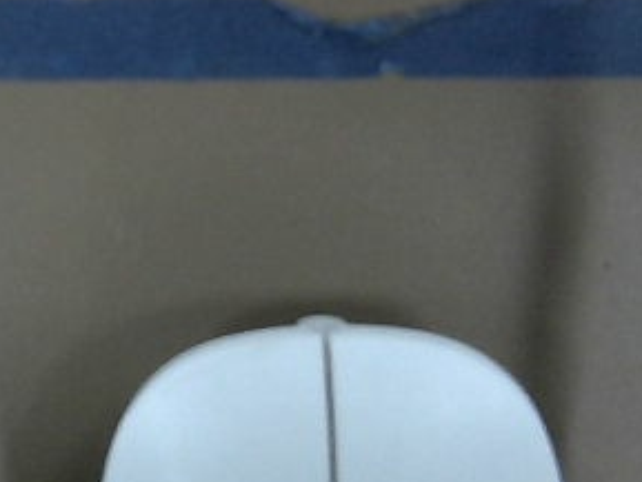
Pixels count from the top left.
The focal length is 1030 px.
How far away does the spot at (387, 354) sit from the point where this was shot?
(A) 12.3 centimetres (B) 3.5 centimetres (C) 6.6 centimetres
(A)
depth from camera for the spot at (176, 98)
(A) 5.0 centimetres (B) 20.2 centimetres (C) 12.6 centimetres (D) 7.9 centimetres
(C)
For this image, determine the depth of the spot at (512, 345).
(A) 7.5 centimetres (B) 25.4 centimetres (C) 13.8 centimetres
(C)
